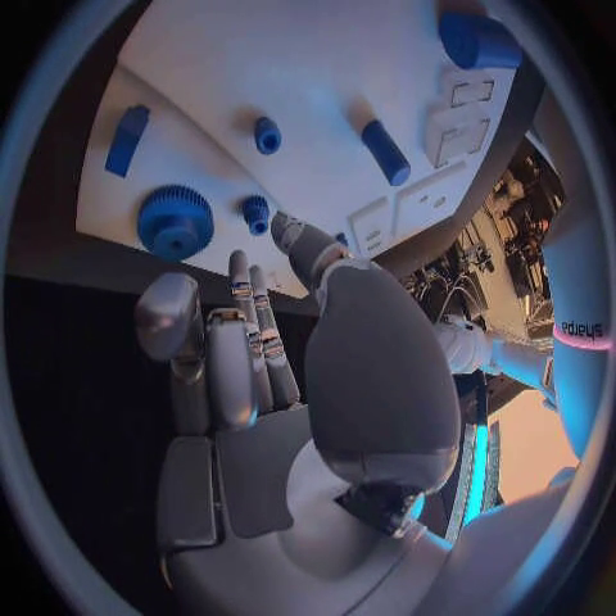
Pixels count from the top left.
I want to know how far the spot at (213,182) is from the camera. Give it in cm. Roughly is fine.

10

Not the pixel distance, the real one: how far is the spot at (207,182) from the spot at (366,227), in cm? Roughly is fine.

19

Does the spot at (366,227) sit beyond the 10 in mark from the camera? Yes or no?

No

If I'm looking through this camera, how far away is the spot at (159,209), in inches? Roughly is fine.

3

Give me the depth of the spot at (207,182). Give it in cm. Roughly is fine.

10

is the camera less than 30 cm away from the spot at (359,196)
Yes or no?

Yes

